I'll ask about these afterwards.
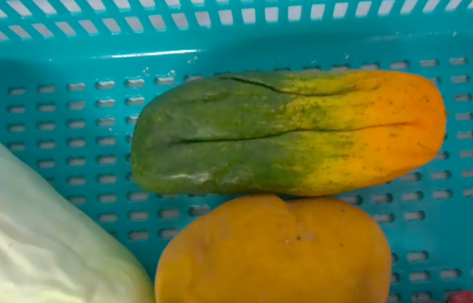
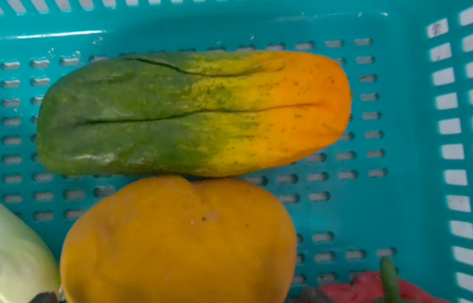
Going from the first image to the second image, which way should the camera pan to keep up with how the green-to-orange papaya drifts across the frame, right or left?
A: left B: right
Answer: A
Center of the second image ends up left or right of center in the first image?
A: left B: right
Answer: B
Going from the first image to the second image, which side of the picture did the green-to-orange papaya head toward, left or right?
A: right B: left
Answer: B
